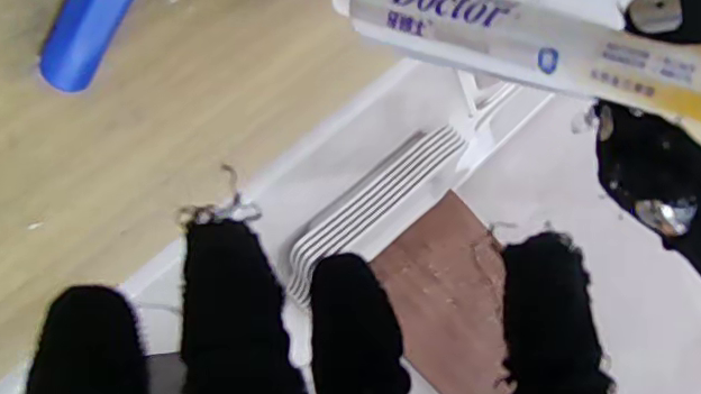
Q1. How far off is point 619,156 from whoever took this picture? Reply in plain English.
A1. It's 185 millimetres away.

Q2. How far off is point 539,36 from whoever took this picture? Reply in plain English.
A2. It's 191 millimetres away.

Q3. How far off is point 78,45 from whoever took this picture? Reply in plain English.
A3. It's 188 millimetres away.

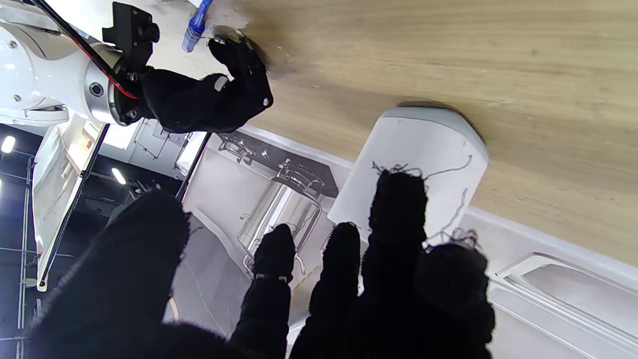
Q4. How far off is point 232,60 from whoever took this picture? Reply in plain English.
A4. It's 275 millimetres away.

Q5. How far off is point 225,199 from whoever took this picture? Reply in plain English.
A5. It's 1000 millimetres away.

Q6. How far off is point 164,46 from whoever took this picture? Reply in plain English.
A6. It's 460 millimetres away.

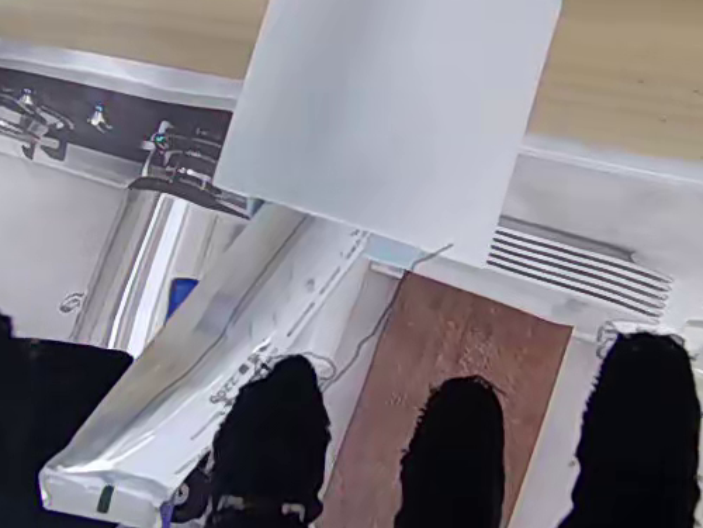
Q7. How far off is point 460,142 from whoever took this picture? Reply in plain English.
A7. It's 243 millimetres away.

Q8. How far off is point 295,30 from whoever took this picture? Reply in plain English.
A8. It's 246 millimetres away.

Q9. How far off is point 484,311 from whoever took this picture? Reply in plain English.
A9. It's 657 millimetres away.

